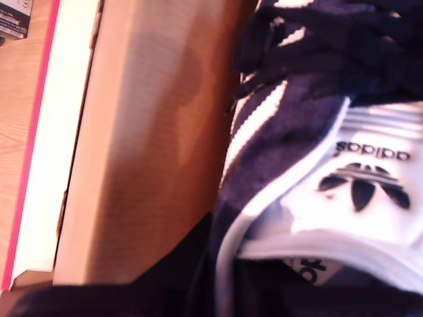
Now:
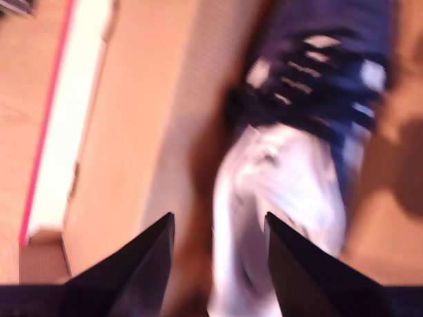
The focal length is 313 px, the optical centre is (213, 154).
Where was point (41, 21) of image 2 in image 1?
[30, 38]
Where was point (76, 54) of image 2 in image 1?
[56, 66]
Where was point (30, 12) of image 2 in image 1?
[22, 31]
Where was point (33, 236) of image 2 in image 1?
[18, 277]
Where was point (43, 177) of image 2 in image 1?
[27, 208]
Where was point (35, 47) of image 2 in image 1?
[26, 68]
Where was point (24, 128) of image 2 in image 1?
[16, 154]
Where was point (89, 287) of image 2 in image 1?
on the gripper
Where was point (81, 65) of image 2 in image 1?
[61, 78]
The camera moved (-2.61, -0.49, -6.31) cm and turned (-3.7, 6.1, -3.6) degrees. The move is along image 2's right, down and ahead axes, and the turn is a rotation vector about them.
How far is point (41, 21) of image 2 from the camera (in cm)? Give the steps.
Match in image 1: (30, 38)
Lens distortion: small
Without the rotation = (30, 38) rotated by (3.7, -6.1, 3.6) degrees = (-15, -9)
Shift in x = -15 − 41 = -56 px
Pixels from centre = -15 − 213 = -228 px
Depth = (focal length × move right − pixels from centre × move ahead) ÷ shift = (313 × (-2.61) − (-228) × (-6.31)) ÷ (-56) = (-816.93 − 1438.68) ÷ (-56) = -2255.61 ÷ (-56) = 40.3 cm
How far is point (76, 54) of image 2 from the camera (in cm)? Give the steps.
Match in image 1: (56, 66)
Lens distortion: small
Without the rotation = (56, 66) rotated by (3.7, -6.1, 3.6) degrees = (15, 26)
Shift in x = 15 − 76 = -61 px
Pixels from centre = 15 − 213 = -198 px
Depth = (focal length × move right − pixels from centre × move ahead) ÷ shift = (313 × (-2.61) − (-198) × (-6.31)) ÷ (-61) = (-816.93 − 1249.38) ÷ (-61) = -2066.31 ÷ (-61) = 33.9 cm
